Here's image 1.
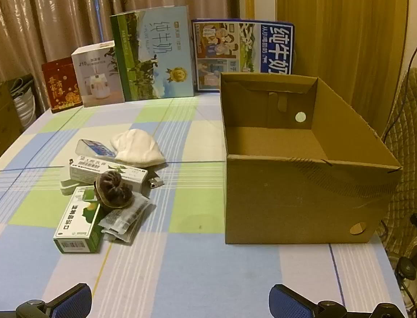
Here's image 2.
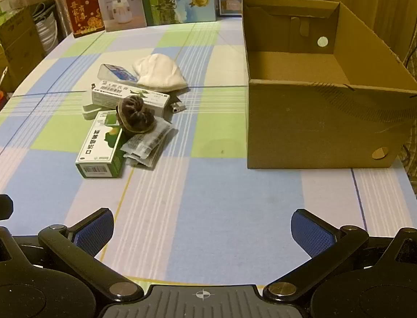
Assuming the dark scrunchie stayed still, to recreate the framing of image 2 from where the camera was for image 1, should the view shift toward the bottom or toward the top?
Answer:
toward the bottom
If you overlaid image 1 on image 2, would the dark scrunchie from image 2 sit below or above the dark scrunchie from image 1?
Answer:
above
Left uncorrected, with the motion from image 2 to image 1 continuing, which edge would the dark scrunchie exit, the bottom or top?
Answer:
bottom
